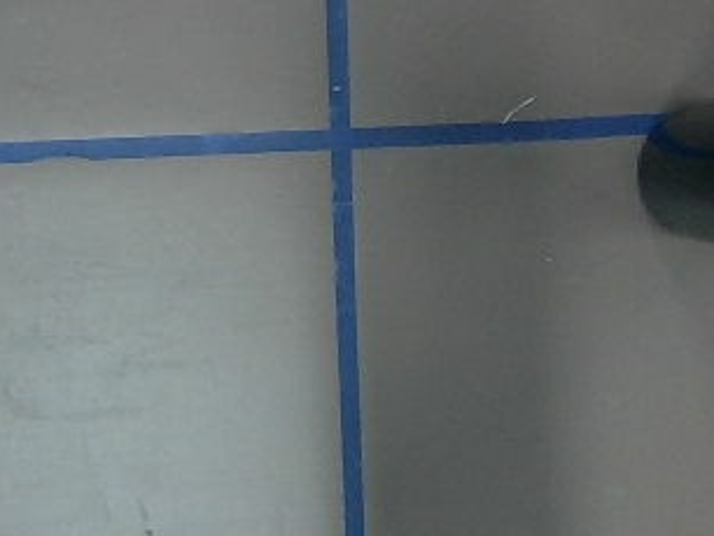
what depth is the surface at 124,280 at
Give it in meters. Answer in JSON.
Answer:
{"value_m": 0.519}
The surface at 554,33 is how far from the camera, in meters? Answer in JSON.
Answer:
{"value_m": 0.525}
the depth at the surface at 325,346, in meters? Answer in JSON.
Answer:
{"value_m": 0.530}
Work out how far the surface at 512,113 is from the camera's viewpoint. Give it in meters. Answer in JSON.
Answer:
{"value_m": 0.527}
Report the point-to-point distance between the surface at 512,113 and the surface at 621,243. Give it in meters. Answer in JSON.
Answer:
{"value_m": 0.084}
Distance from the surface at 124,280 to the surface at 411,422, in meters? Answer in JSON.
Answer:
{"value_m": 0.158}
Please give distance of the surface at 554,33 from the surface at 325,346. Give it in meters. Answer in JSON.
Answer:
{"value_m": 0.184}
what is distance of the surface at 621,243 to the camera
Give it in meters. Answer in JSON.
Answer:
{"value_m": 0.537}
